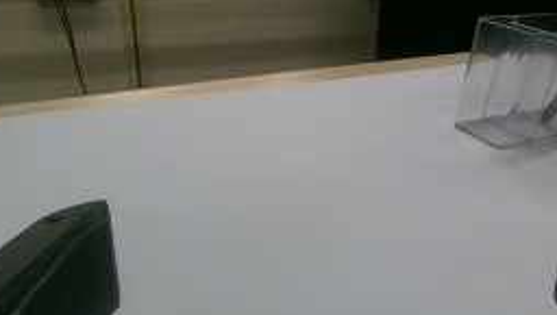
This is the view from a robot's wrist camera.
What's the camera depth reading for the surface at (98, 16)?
The surface at (98, 16) sits about 1.40 m away.
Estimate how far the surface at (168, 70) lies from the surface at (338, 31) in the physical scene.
0.69 m or so.
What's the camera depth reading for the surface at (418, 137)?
Close to 0.42 m.
